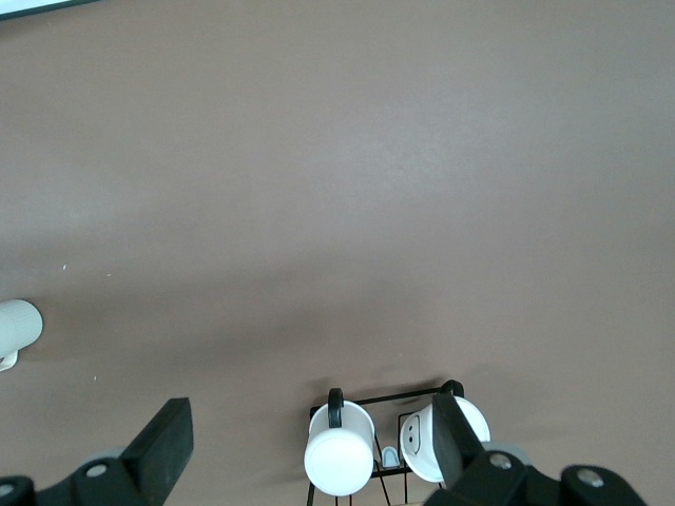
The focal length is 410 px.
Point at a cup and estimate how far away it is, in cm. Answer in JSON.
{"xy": [339, 453], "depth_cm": 50.0}
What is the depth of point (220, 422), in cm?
66.9
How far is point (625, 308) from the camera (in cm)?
62.5
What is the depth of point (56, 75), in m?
0.601
